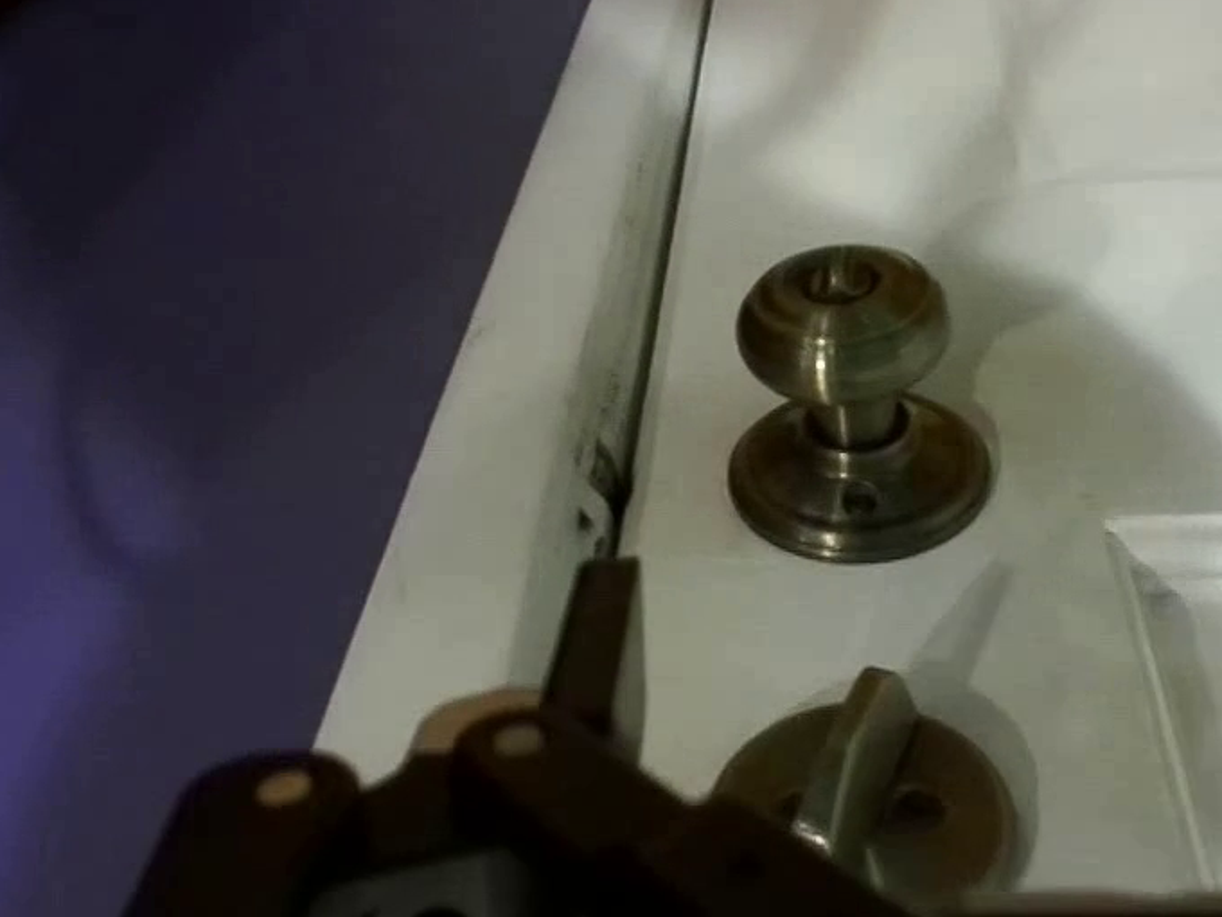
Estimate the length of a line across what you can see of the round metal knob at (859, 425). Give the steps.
Real size ≈ 7.7 cm
Edges: (859, 247), (859, 561)
Size in the image = 561 − 247 = 314 px
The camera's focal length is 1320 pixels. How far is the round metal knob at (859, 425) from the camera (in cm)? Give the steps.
Depth = focal length × real size / size in the image = 1320 × 7.7 / 314 = 32.4 cm
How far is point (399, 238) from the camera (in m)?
0.467
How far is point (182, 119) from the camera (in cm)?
56.1
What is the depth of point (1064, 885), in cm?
25.0
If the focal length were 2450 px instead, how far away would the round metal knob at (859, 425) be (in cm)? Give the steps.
Depth = focal length × real size / size in the image = 2450 × 7.7 / 314 = 60.1 cm
